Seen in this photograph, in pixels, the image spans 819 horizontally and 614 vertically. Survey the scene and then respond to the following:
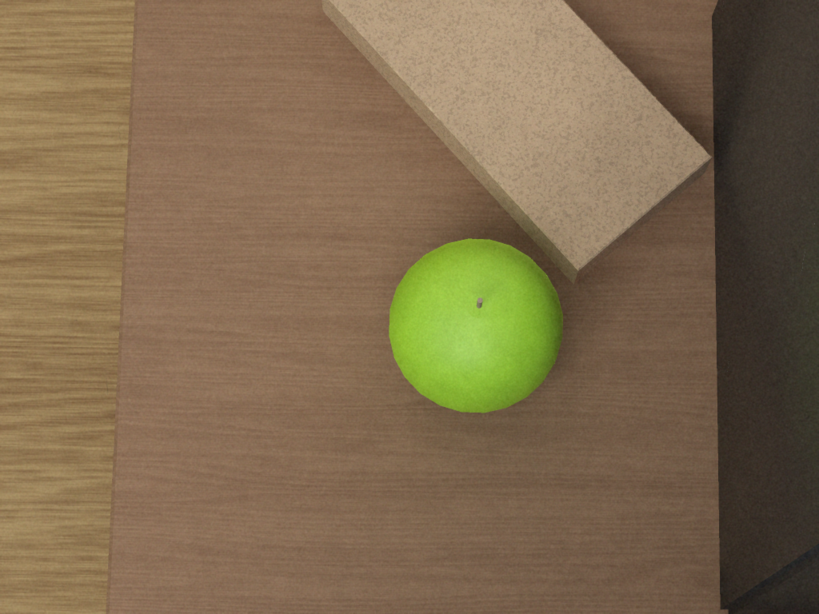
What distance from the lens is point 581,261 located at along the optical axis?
3.312 ft

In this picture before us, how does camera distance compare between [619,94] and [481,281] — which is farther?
[619,94]

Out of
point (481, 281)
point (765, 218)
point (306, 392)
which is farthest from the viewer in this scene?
point (306, 392)

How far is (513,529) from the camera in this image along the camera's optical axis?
39.53 inches

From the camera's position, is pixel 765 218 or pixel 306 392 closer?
pixel 765 218

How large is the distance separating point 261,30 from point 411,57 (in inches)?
3.39

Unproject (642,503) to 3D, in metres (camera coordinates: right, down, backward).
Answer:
(0.114, 0.096, -1.008)

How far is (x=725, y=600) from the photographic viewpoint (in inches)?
38.56

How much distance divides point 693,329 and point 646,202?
0.069 meters

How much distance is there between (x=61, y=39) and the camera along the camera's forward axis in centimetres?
171.4

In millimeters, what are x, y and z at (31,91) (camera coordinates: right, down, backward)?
(-313, -178, -1702)

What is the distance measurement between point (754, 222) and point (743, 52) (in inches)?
3.63

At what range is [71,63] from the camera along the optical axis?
1.709 m

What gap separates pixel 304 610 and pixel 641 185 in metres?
0.266

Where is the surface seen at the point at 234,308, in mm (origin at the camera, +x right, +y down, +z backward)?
(-87, 1, -1030)

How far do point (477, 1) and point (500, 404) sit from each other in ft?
0.696

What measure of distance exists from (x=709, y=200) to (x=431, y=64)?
0.158 meters

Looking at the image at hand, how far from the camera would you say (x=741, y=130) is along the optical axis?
96.7 cm

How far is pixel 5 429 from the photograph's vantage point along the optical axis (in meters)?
1.632

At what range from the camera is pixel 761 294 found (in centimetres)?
90.4

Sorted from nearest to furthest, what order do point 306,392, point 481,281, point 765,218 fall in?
point 765,218 < point 481,281 < point 306,392

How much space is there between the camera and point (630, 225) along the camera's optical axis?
1.015 meters
